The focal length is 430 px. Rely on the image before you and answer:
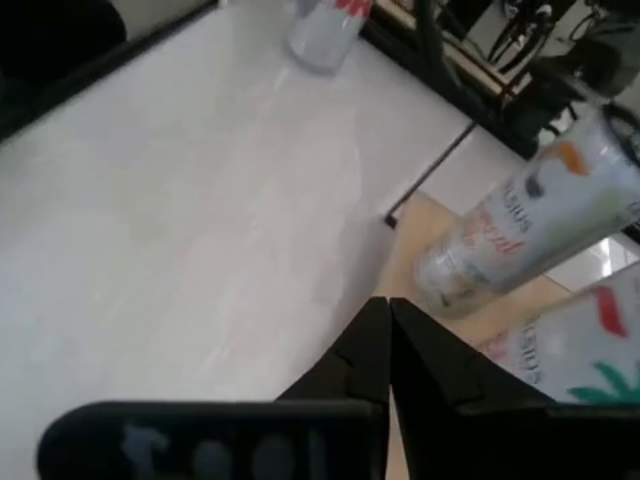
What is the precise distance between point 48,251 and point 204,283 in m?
0.09

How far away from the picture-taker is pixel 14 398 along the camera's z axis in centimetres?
21.6

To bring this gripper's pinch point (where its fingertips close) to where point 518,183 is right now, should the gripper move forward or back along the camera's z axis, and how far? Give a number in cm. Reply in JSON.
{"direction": "forward", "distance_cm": 11.7}

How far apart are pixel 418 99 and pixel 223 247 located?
337 millimetres

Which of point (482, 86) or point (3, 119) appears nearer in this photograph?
point (3, 119)

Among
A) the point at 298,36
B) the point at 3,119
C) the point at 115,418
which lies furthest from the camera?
the point at 298,36

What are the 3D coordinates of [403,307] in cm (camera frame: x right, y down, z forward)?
(1.9, 1.5, 9.7)

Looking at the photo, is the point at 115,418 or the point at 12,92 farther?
the point at 12,92

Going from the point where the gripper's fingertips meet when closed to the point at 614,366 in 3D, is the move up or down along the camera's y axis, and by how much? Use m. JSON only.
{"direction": "down", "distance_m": 0.025}

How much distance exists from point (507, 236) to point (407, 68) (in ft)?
1.24

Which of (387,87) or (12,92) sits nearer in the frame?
(12,92)

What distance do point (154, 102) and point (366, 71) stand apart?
10.13 inches

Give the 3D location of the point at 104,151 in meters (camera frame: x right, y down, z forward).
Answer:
(-0.148, -0.061, 0.307)

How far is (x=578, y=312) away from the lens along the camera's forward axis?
0.526 ft

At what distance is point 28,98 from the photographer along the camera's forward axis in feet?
0.97

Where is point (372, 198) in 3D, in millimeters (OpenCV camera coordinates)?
(49, -39, 399)

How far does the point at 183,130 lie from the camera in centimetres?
34.6

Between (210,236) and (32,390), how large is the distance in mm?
133

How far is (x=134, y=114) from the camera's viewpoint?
0.33 meters

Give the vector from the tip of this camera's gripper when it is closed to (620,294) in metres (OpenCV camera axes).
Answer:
(0.090, 0.000, 0.039)

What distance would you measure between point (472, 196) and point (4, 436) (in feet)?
1.42

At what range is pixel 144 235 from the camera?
28.7cm

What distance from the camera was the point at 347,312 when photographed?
321 mm

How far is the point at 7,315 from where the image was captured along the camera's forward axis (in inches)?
9.20

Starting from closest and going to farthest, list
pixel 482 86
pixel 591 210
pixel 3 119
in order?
pixel 591 210 → pixel 3 119 → pixel 482 86

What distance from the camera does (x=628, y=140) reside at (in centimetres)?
18.9

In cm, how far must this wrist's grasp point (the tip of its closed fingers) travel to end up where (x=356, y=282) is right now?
23.3
